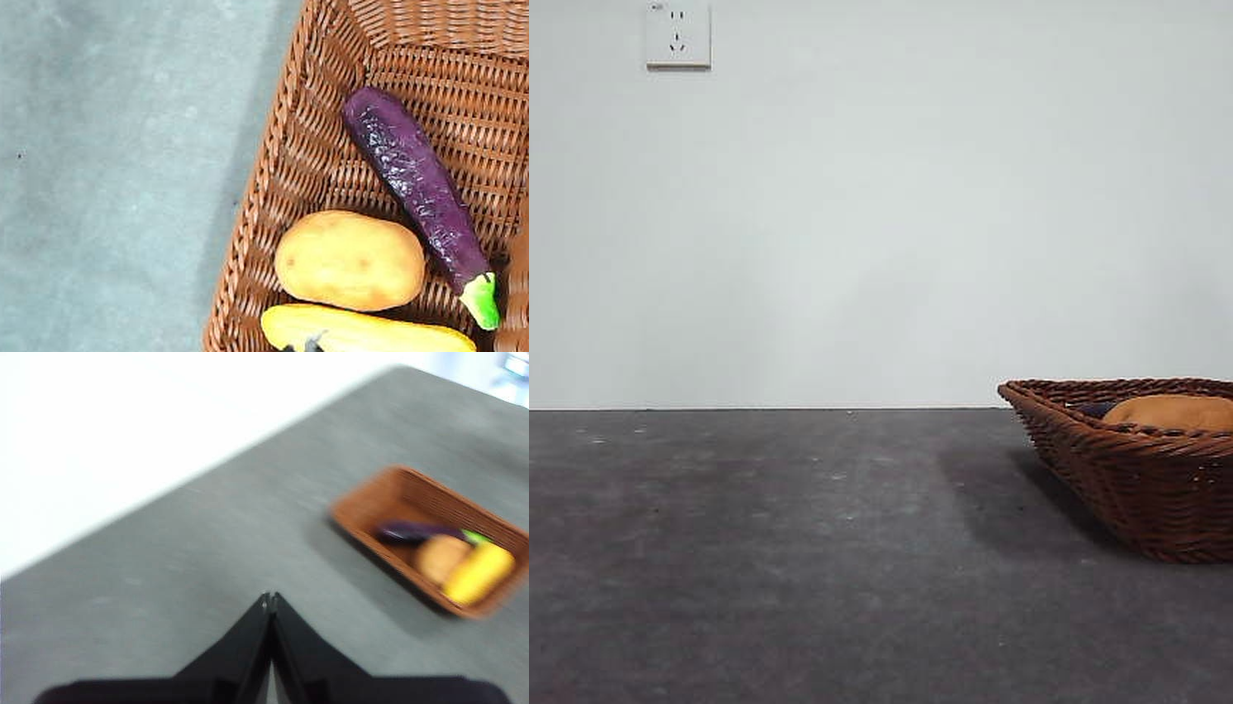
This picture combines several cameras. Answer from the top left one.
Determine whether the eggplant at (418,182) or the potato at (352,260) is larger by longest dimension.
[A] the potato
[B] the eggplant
[B]
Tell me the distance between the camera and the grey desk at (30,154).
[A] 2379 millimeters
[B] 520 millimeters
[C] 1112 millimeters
[B]
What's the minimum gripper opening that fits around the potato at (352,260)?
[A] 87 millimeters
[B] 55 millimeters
[B]
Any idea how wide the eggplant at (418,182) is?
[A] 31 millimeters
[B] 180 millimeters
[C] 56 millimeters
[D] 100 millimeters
[A]
